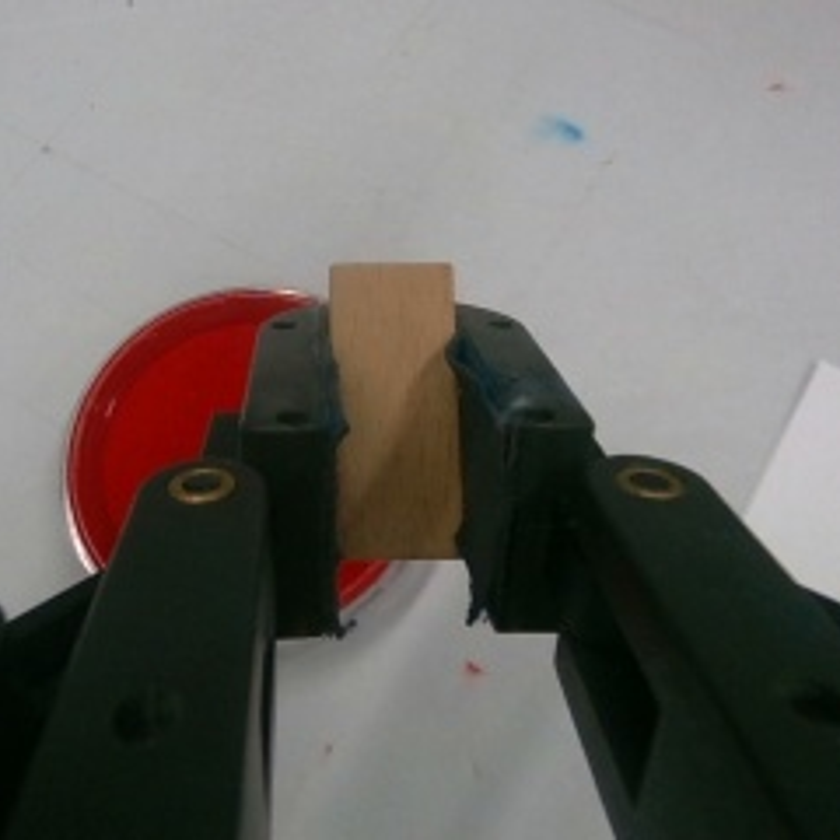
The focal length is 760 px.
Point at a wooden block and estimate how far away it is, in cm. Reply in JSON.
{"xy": [390, 299], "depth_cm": 10.1}
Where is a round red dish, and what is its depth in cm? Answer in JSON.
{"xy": [173, 376], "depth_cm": 16.7}
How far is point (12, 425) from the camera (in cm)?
17.8
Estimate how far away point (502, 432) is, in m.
0.082
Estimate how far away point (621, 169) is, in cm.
19.6
